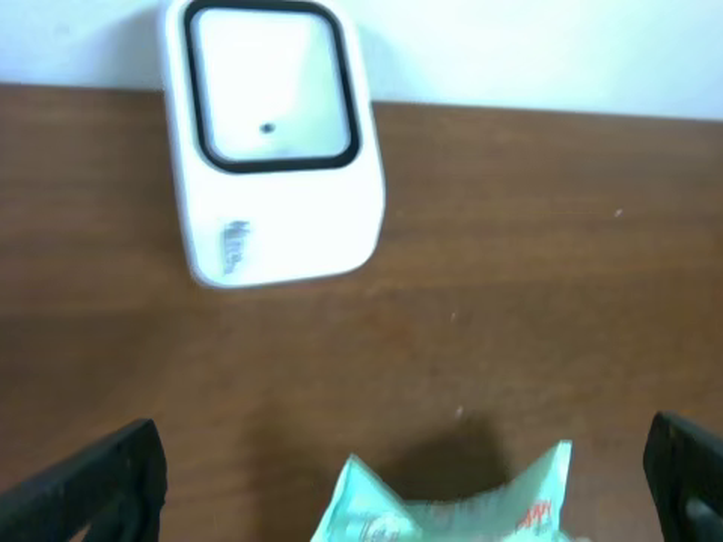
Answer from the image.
The camera sees the surface at (308, 440) at a depth of 23.4 cm.
The distance separating the surface at (267, 95) and the surface at (308, 440) is roughly 16.4 cm.
Between the surface at (631, 118) and the surface at (336, 313), the one closer to the camera is the surface at (336, 313).
